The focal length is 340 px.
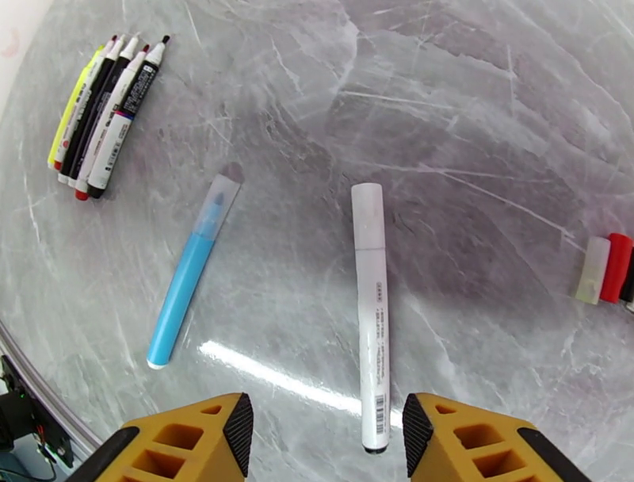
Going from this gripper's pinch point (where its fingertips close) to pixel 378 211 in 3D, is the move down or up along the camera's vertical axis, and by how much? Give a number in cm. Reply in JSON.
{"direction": "up", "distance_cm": 6.4}

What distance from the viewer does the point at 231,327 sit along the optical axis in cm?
18.8

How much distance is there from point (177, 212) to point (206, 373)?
104 millimetres

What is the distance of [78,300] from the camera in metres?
0.221

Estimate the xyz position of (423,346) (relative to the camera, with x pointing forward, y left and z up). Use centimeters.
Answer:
(16.5, -5.1, -5.4)

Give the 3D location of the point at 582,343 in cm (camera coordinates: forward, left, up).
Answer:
(14.3, -15.1, -5.9)

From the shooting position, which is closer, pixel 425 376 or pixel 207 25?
pixel 425 376

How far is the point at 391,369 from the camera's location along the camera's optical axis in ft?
0.552

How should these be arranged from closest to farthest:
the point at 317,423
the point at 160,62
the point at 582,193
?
the point at 582,193, the point at 317,423, the point at 160,62

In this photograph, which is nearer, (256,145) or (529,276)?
(529,276)

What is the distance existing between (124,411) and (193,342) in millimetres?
118

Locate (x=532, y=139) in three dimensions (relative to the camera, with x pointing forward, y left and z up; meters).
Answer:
(0.150, -0.114, 0.057)

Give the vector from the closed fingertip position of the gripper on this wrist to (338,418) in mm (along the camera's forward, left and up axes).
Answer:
(84, -5, -53)

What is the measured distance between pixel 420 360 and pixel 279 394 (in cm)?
8.4

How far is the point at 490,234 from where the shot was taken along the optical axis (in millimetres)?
157

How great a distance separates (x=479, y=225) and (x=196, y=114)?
18.1 centimetres

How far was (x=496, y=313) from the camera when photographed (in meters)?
0.156

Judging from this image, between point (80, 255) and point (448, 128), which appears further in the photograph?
point (80, 255)

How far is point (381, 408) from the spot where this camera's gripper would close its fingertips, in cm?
7.9

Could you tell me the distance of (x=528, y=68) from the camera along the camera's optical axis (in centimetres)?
14.8

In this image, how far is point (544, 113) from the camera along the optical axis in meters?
0.148

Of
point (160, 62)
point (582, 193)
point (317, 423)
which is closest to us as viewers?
point (582, 193)

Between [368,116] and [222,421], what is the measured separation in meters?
0.157

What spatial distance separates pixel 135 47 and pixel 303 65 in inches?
6.43

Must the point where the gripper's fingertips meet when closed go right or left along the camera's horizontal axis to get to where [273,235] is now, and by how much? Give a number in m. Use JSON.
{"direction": "left", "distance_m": 0.030}

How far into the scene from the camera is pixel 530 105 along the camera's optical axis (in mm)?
150

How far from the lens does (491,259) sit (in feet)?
0.515
